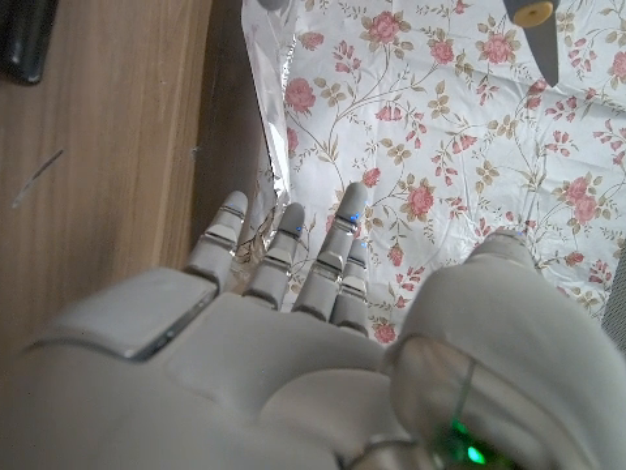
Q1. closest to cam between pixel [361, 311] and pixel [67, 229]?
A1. Pixel [361, 311]

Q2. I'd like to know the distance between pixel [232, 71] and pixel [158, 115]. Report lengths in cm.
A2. 17.4cm

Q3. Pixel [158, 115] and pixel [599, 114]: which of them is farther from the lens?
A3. Pixel [599, 114]

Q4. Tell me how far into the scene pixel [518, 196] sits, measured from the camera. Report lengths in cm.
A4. 62.0cm

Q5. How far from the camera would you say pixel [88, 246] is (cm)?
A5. 20.1cm

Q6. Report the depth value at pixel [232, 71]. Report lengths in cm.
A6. 39.0cm

